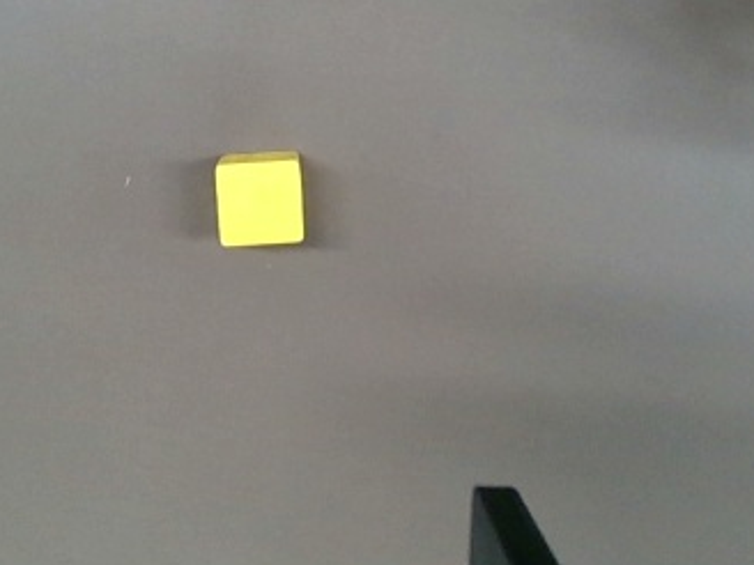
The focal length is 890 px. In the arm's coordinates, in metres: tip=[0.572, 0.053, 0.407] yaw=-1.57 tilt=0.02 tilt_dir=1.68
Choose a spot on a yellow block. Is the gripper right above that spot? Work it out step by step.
Yellow block: pixel (258, 187)
Where the gripper would land: (265, 214)
Gap right in the picture ≈ -0.004 m
Gap up in the picture ≈ 0.017 m
Picture right, in the arm's axes = (cos(yaw), sin(yaw)) = (cos(-1.57), sin(-1.57)) = (0.001, -1.000)
Picture up, in the arm's axes = (-sin(yaw), cos(yaw)) = (1.000, 0.001)
Move = gap right * picture right + gap up * picture up = -0.004 * (0.001, -1.000) + 0.017 * (1.000, 0.001) = (0.017, 0.004) m
Goal = tip + move = (0.572, 0.053) + (0.017, 0.004) = (0.589, 0.057) m
Length of the move = sqrt(0.017^2 + 0.004^2) = 0.017 m
Lined up (within 0.02 m)? 0.017 < 0.02, so yes
